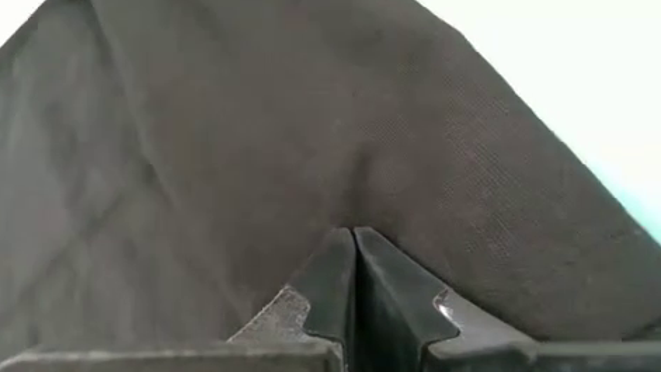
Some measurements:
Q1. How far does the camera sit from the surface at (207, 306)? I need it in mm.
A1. About 133mm.

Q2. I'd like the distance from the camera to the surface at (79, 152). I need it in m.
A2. About 0.162m.

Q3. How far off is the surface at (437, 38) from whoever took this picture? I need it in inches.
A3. About 4.2in.

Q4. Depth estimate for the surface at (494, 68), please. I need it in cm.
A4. About 10.5cm.

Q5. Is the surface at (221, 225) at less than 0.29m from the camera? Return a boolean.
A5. True

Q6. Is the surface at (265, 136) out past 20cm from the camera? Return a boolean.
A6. False

